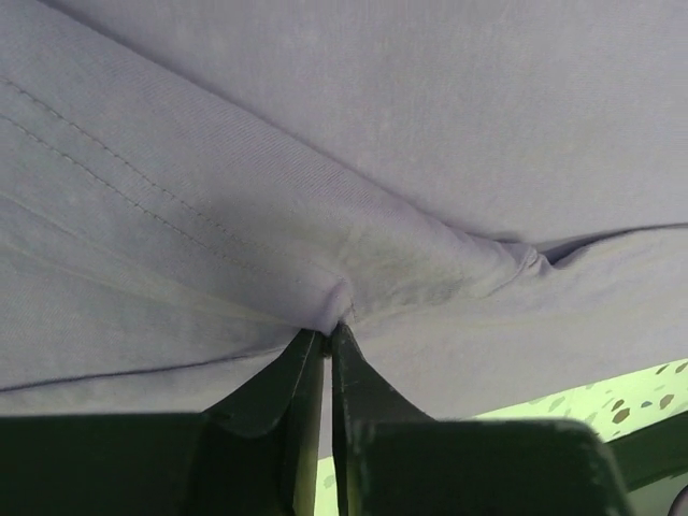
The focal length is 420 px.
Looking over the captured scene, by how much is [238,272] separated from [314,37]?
6.8 centimetres

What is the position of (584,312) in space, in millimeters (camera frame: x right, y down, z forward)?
(112, 24, 200)

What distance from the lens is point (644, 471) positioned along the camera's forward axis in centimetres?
37.2

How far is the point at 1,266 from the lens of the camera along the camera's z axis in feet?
0.351

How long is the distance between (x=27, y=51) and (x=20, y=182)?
0.096ft

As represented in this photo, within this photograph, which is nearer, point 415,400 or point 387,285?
point 387,285

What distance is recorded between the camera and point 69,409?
135 mm

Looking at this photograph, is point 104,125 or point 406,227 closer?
point 104,125

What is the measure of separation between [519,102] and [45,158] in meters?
0.130

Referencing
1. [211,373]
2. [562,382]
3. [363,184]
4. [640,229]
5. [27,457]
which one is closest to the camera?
[27,457]

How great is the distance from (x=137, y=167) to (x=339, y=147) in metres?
0.053

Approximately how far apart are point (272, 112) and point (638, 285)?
0.628ft

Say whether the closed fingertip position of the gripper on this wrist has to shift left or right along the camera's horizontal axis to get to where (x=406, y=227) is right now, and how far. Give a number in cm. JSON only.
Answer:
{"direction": "right", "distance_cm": 2.6}

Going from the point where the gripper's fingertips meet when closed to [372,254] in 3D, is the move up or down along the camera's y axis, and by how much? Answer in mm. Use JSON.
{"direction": "up", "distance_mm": 27}

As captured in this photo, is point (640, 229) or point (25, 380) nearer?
point (25, 380)

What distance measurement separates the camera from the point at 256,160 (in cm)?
11.0

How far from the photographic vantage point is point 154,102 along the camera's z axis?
0.096 metres

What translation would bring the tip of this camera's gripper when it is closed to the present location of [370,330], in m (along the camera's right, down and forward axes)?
(0.016, 0.002, 0.014)

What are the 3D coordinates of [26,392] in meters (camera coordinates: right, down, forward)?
(-0.101, 0.041, 0.129)

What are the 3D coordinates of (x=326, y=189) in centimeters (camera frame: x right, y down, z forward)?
(-0.7, -2.0, 12.0)

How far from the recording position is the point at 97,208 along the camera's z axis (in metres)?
0.104

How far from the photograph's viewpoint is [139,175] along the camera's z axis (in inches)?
4.09

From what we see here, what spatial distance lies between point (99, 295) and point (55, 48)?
0.064 m

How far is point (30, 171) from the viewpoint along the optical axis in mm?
96

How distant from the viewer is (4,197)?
0.097 meters

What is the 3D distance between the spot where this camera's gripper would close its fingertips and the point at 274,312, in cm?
2.1

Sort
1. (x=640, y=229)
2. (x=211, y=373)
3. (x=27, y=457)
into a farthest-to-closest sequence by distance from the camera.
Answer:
(x=640, y=229) → (x=211, y=373) → (x=27, y=457)
